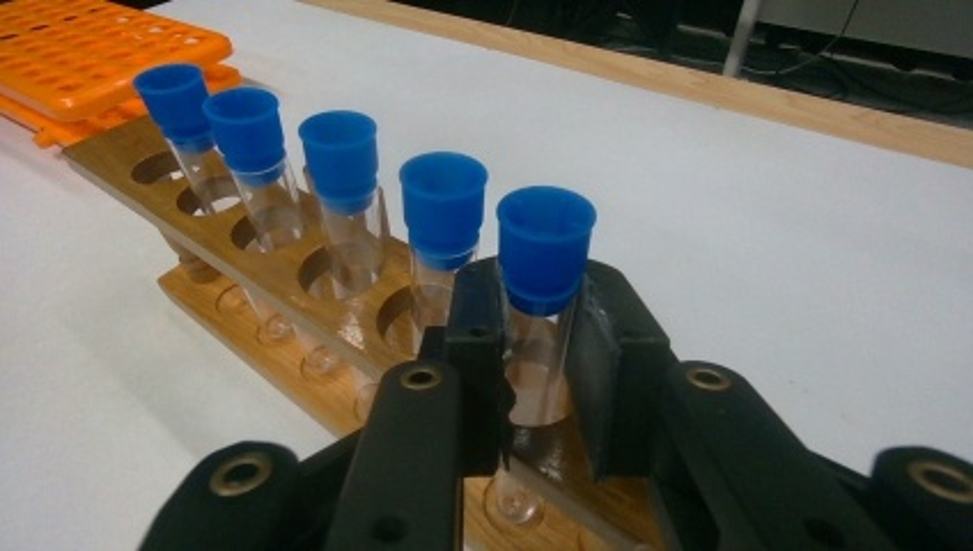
true width of the blue cap seen at x=545, y=214 (centimetres) = 1.3
the blue cap seen at x=545, y=214 observed depth (centimetres) = 8.1
the blue cap seen at x=545, y=214 len (centimetres) = 2.1
the wooden tube rack depth value (centimetres) = 8.2
